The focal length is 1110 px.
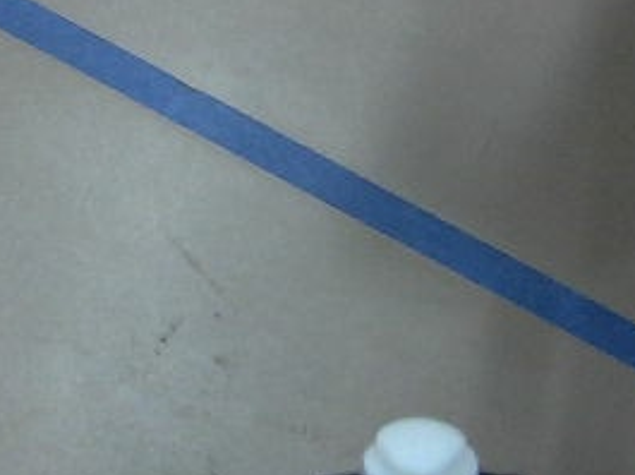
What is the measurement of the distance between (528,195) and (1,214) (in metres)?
0.131

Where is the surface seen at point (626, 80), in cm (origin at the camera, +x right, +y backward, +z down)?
(7.1, -25.3, -3.6)

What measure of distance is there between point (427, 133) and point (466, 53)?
0.021 metres

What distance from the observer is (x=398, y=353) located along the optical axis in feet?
0.910

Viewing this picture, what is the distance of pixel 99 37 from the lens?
0.266 meters

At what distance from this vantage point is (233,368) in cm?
28.4

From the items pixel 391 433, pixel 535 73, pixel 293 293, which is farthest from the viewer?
pixel 293 293

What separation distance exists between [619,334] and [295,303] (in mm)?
79

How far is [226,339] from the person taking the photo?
28.2cm

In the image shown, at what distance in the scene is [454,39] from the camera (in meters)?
0.256

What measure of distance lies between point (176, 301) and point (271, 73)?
0.206 feet

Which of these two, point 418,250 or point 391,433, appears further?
point 418,250

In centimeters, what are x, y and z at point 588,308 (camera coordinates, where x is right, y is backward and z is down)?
(6.5, -26.8, 1.7)

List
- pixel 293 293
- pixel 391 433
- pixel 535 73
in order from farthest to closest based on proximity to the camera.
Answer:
pixel 293 293 → pixel 535 73 → pixel 391 433

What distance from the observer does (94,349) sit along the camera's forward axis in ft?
0.943

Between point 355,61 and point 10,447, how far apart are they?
13.7 centimetres

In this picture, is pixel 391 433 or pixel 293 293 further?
pixel 293 293

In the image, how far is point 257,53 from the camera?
26.3cm

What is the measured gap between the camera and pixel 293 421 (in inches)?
11.25

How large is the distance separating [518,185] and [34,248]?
0.122 meters

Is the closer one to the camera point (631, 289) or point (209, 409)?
point (631, 289)

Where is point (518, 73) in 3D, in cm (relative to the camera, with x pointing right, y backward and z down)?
(4.7, -25.6, -3.8)

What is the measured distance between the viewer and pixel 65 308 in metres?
0.286
